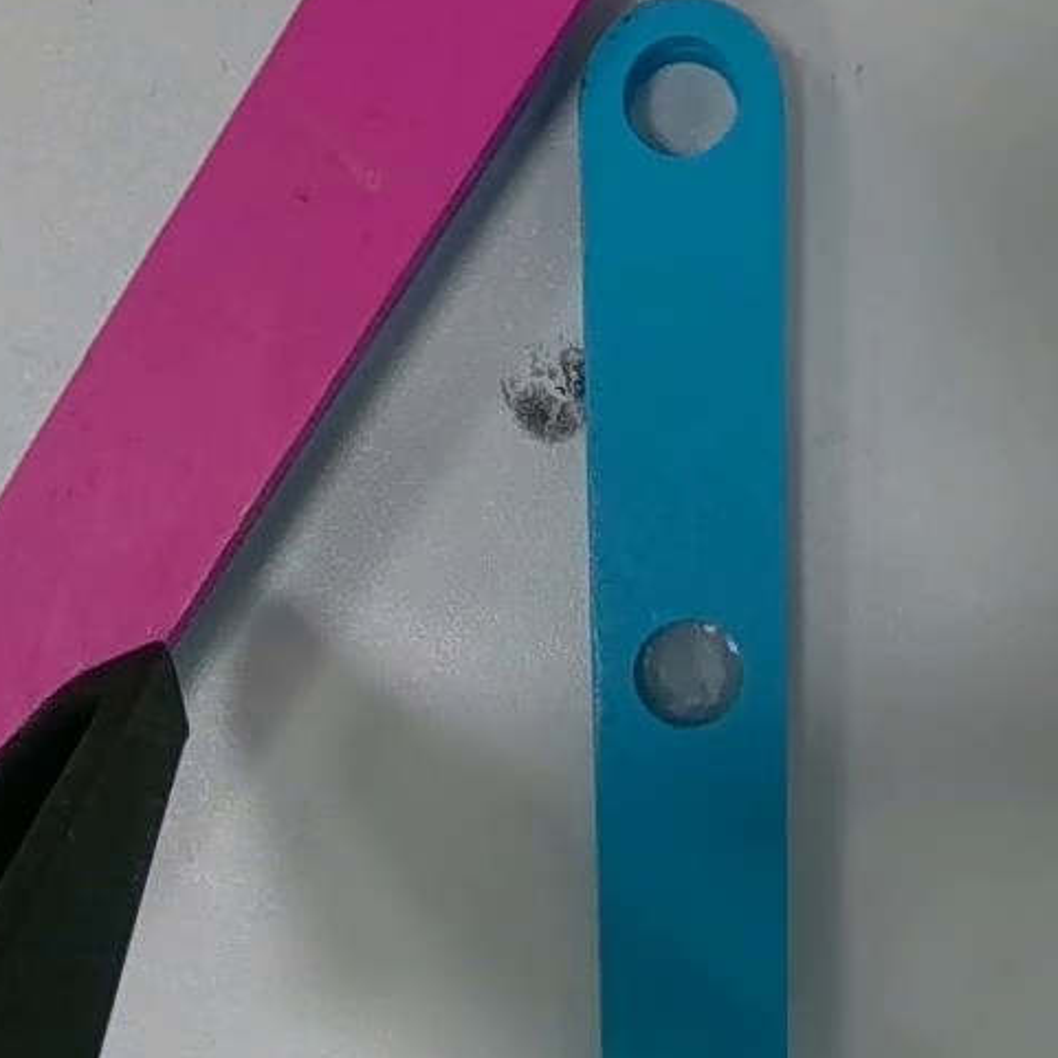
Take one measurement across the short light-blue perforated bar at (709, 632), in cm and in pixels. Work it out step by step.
Physical size: about 1.8 cm
Edges: (593, 635), (789, 631)
Size in pixels = sqrt((789 - 593)^2 + (635 - 631)^2) = 196 px
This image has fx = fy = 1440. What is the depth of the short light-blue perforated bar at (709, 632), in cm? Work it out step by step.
Depth = focal length * physical size / size in pixels = 1440 * 1.8 / 196 = 13.2 cm
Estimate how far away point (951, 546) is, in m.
0.135
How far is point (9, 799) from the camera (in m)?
0.106
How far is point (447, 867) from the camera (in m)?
0.143
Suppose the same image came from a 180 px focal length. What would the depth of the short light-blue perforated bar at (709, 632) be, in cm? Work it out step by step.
Depth = focal length * physical size / size in pixels = 180 * 1.8 / 196 = 1.7 cm
